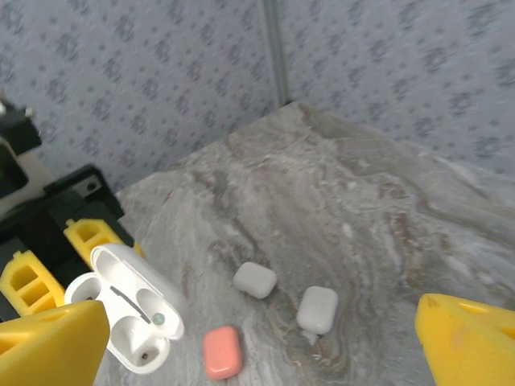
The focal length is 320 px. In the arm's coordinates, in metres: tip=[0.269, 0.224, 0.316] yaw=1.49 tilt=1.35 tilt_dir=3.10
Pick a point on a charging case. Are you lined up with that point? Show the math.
Charging case: at (146, 309)
Where the gripper would land if it went straight down: below the picture
Error right in the picture ≈ -0.062 m
Error up in the picture ≈ 0.030 m
Picture right, in the arm's axes = (cos(yaw), sin(yaw)) = (cos(1.49), sin(1.49)) = (0.081, 0.997)
Picture up, in the arm's axes = (-sin(yaw), cos(yaw)) = (-0.997, 0.081)
Move = error right × picture right + error up × picture up = -0.062 × (0.081, 0.997) + 0.030 × (-0.997, 0.081) = (-0.035, -0.059) m
New position = tip + move = (0.269, 0.224) + (-0.035, -0.059) = (0.234, 0.165) m
Length of the move = √((-0.035)² + (-0.059)²) = 0.069 m
Lined up (within 0.02 m)? 0.069 ≥ 0.02, so no
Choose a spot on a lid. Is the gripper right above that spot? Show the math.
Lid: at (117, 264)
Where the gripper would land if it went straight down: below the picture
Error right in the picture ≈ -0.074 m
Error up in the picture ≈ 0.045 m
Picture right, in the arm's axes = (cos(yaw), sin(yaw)) = (cos(1.49), sin(1.49)) = (0.081, 0.997)
Picture up, in the arm's axes = (-sin(yaw), cos(yaw)) = (-0.997, 0.081)
Move = error right × picture right + error up × picture up = -0.074 × (0.081, 0.997) + 0.045 × (-0.997, 0.081) = (-0.051, -0.070) m
New position = tip + move = (0.269, 0.224) + (-0.051, -0.070) = (0.218, 0.154) m
Length of the move = √((-0.051)² + (-0.070)²) = 0.087 m
Lined up (within 0.02 m)? 0.087 ≥ 0.02, so no
